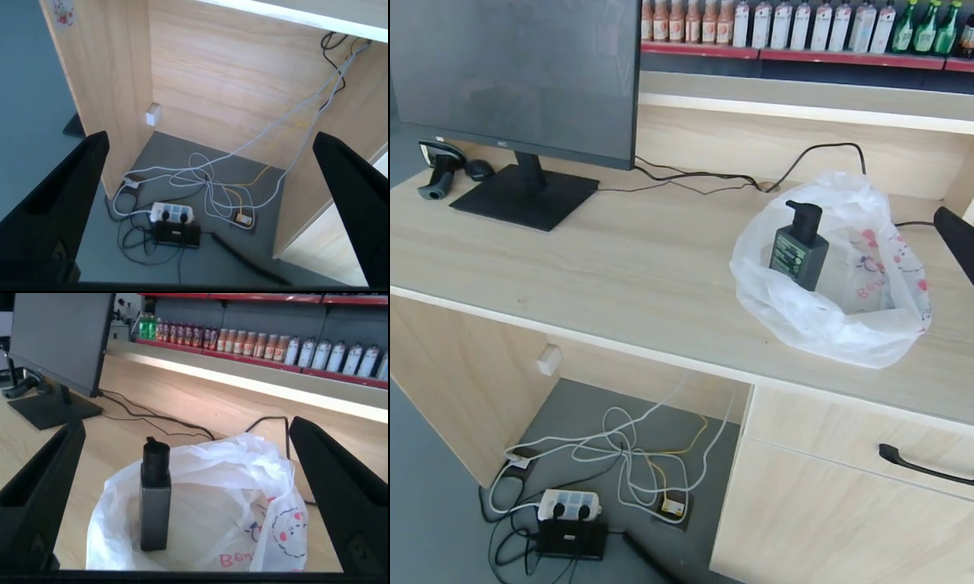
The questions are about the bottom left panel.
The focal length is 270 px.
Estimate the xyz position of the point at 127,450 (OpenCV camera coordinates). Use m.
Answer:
(-0.138, 0.025, 0.544)

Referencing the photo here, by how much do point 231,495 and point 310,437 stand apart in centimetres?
34.5

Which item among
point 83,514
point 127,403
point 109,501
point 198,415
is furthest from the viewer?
point 127,403

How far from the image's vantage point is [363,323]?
5.703 feet

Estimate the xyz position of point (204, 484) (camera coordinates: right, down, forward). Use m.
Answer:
(0.017, 0.080, 0.460)

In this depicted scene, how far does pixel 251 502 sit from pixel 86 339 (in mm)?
432

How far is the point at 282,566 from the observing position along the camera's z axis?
31.4 centimetres

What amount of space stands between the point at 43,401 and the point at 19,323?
23.0 cm

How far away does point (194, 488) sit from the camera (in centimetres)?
45.1

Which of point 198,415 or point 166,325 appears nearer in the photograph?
point 198,415

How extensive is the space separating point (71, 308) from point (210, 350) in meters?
1.674

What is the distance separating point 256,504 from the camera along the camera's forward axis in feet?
1.331

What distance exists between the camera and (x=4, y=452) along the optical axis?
485 millimetres

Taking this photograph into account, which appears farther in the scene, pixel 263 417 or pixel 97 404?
pixel 97 404

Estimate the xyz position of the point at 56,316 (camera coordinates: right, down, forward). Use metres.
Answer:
(-0.311, -0.276, 0.573)

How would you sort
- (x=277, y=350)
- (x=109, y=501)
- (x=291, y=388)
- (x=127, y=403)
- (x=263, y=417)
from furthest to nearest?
(x=277, y=350) > (x=127, y=403) > (x=263, y=417) > (x=291, y=388) > (x=109, y=501)

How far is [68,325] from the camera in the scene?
0.547 metres

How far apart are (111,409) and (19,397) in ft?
0.900

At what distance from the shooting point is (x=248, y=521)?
388 millimetres

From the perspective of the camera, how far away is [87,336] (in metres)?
0.506

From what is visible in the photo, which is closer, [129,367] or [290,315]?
[129,367]

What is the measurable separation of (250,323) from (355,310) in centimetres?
63.8

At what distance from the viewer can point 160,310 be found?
91.29 inches
